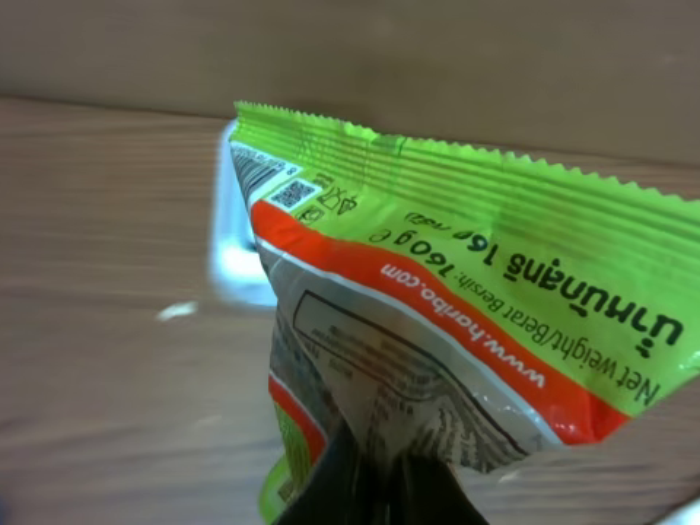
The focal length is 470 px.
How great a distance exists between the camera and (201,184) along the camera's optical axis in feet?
1.302

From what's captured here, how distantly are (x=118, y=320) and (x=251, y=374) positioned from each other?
108mm

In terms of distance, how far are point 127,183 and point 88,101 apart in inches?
3.52

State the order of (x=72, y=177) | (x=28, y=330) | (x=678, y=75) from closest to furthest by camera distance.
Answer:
(x=678, y=75) < (x=28, y=330) < (x=72, y=177)

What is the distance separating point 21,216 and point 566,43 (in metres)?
0.425

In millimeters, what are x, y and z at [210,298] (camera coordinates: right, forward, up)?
(-105, 367, -27)

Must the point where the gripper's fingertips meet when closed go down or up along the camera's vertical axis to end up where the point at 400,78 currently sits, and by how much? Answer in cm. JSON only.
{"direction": "up", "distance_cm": 17.3}

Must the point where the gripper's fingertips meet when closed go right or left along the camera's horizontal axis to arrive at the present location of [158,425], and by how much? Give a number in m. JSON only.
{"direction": "left", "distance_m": 0.140}

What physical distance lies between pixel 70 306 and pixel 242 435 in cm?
16.2

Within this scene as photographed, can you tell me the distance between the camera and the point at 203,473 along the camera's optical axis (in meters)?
0.330

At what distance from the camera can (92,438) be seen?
13.26 inches

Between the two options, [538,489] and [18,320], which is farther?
[18,320]

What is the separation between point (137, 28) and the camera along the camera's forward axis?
33.5 cm

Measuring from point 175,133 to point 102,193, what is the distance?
0.251 feet

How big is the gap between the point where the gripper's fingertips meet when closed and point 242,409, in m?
0.270

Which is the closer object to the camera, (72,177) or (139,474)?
(139,474)

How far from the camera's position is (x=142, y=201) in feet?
1.285

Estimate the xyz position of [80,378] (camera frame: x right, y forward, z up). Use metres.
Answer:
(-0.191, 0.349, -0.083)

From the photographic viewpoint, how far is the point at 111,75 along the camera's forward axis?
385mm

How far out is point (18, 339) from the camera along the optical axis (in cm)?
35.7

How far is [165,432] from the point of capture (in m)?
0.338

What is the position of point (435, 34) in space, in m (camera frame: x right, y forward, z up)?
(0.057, 0.309, 0.151)

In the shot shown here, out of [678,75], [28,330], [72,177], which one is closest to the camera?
[678,75]

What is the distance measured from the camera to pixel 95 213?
1.274 ft

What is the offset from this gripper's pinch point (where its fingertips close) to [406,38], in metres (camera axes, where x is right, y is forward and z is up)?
(0.032, 0.221, 0.185)

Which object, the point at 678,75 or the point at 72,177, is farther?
the point at 72,177

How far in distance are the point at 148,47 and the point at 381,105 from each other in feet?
0.583
